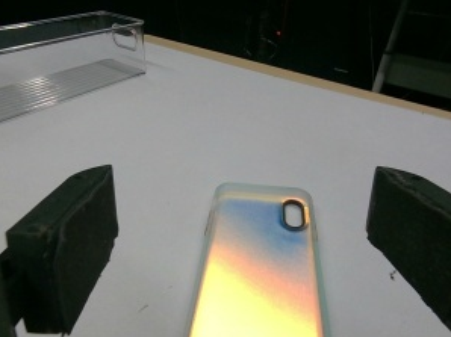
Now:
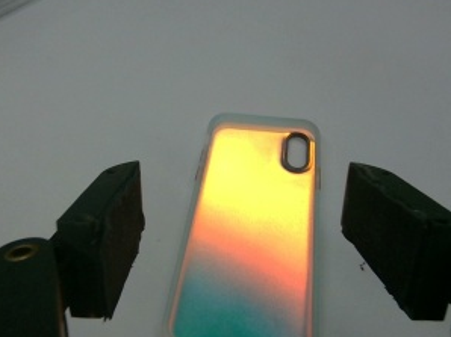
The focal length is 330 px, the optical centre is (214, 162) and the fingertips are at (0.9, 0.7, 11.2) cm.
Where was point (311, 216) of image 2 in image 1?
[313, 263]
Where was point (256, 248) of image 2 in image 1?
[266, 289]
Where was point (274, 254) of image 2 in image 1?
[283, 295]
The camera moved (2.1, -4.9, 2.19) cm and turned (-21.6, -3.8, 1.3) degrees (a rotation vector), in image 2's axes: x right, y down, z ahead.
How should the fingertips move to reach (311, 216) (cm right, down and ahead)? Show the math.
Same point in image 1: (313, 263)
Lens distortion: small
Corrected for the turn = (313, 263) rotated by (21.6, 3.8, -1.3) degrees = (334, 134)
Parallax in y = 134 − 216 = -82 px
Pixels from centre = 134 − 162 = -28 px
Depth = (focal length × move down − pixels from centre × move ahead) / parallax = (330 × (-4.9) − (-28) × 2.19) / (-82) = (-1617 − (-61.32)) / (-82) = -1555.68 / (-82) = 19.0 cm
Right of the camera = (x − centre x) × depth / focal length = (311 − 214) × 19.0 / 330 = 5.6 cm
Down from the camera = (y − centre y) × depth / focal length = (216 − 162) × 19.0 / 330 = 3.1 cm
From the fingertips = (right, down, depth) − fingertips = (5.6, 3.1, 19.0) − (0.9, 0.7, 11.2) = (4.7, 2.4, 7.8) cm
Is that point where the fingertips would close? no
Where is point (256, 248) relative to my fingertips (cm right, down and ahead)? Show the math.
Same point in image 1: (266, 289)
Lens distortion: small
Corrected for the turn = (266, 289) rotated by (21.6, 3.8, -1.3) degrees = (286, 158)
Parallax in y = 158 − 248 = -90 px
Pixels from centre = 158 − 162 = -4 px
Depth = (focal length × move down − pixels from centre × move ahead) / parallax = (330 × (-4.9) − (-4) × 2.19) / (-90) = (-1617 − (-8.76)) / (-90) = -1608.24 / (-90) = 17.9 cm
Right of the camera = (x − centre x) × depth / focal length = (256 − 214) × 17.9 / 330 = 2.3 cm
Down from the camera = (y − centre y) × depth / focal length = (248 − 162) × 17.9 / 330 = 4.7 cm
From the fingertips = (right, down, depth) − fingertips = (2.3, 4.7, 17.9) − (0.9, 0.7, 11.2) = (1.4, 4.0, 6.7) cm
Is that point where the fingertips would close? no
